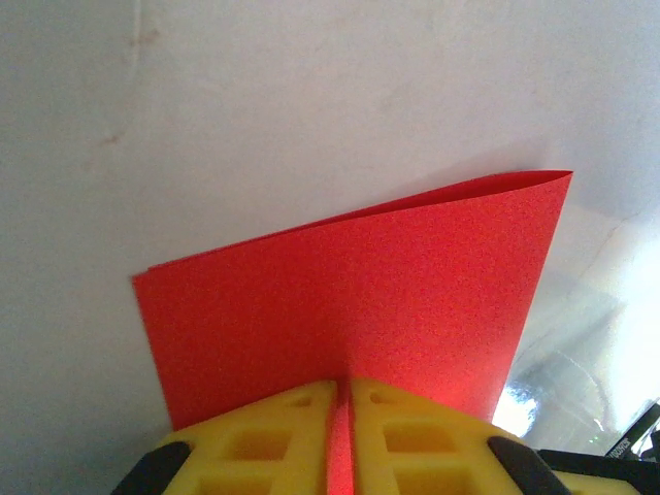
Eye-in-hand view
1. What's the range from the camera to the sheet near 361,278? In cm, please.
8.0
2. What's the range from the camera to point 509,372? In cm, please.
14.9
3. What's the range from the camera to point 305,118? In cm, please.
6.1
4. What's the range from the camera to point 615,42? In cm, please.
10.1
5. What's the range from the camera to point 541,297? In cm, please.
13.7
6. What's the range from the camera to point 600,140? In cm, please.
11.7
